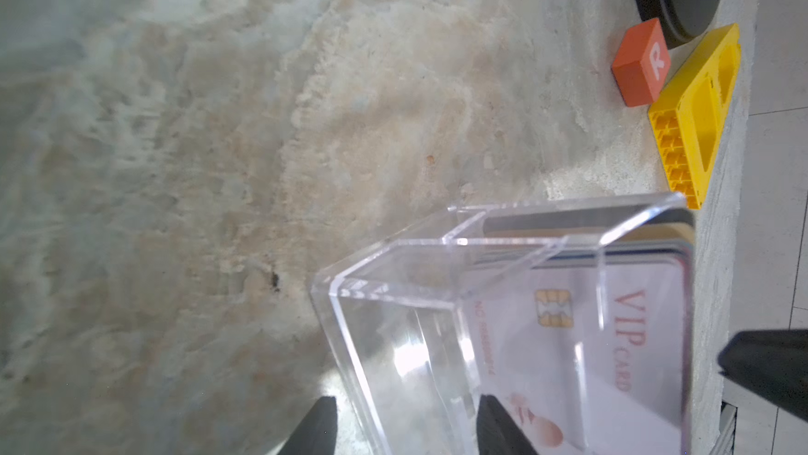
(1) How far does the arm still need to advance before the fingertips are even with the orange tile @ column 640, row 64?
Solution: 0.131 metres
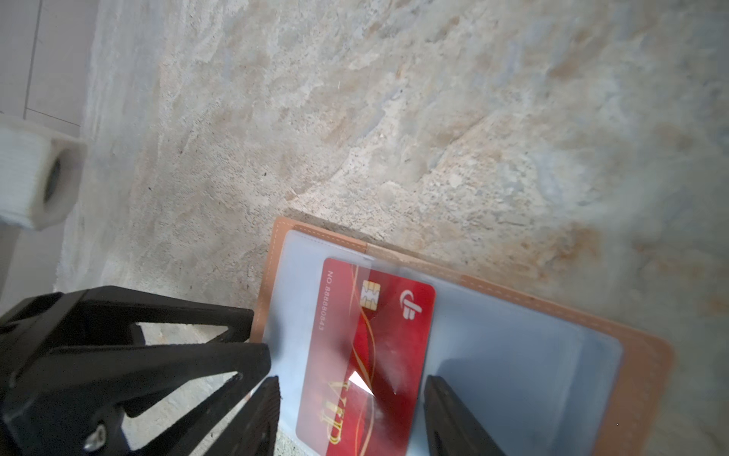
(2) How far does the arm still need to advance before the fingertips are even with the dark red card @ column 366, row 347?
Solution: 0.023 metres
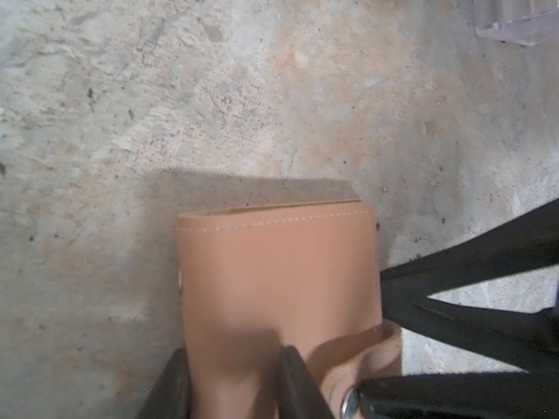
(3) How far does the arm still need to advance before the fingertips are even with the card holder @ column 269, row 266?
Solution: 0.012 metres
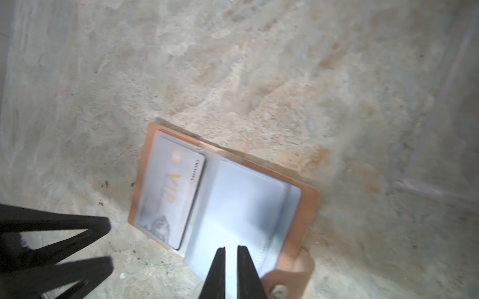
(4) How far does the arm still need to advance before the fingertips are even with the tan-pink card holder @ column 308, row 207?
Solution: 0.028 metres
